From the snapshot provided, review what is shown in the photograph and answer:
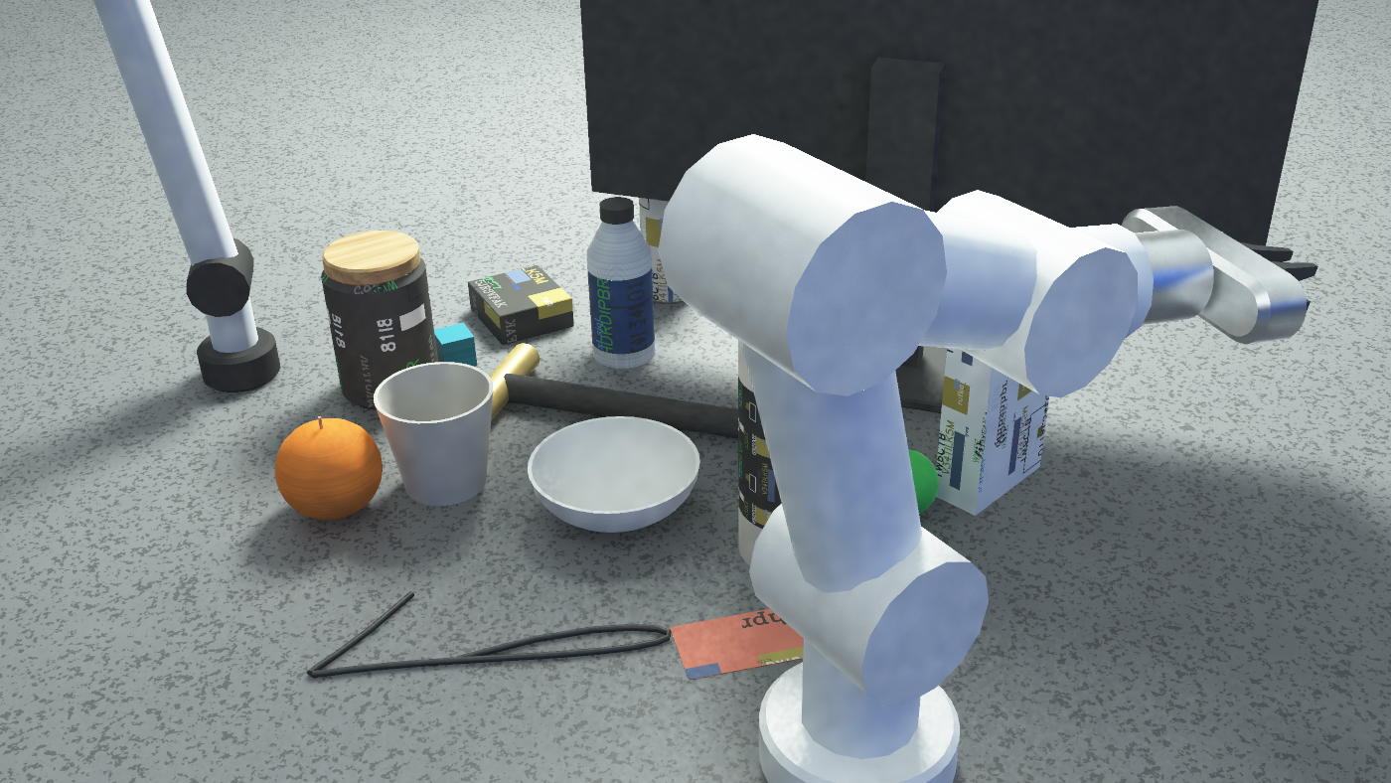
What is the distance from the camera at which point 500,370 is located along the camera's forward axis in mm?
1206

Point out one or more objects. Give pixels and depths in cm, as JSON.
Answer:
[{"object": "monitor", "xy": [962, 103], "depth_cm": 112.1}, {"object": "box", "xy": [521, 304], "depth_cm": 130.0}]

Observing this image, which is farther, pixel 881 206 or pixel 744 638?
pixel 744 638

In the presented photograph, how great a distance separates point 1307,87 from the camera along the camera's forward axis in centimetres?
187.0

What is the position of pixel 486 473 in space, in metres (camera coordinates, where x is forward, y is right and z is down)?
(1.100, -0.167, 0.065)

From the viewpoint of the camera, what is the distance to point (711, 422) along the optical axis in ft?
3.748

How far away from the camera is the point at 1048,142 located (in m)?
1.113

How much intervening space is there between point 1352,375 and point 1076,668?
498mm

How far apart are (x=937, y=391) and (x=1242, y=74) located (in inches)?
13.78

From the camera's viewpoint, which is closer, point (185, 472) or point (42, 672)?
point (42, 672)

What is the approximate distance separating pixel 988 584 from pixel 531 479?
13.57 inches

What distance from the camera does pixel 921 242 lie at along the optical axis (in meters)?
0.606

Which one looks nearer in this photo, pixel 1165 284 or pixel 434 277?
pixel 1165 284

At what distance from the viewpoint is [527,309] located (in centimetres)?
129.3

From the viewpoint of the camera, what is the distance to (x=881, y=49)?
112.2cm

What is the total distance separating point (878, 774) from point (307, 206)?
1063 millimetres

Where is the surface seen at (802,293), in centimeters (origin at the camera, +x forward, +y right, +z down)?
(57.7, 4.5, -4.1)

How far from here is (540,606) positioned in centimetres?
97.3
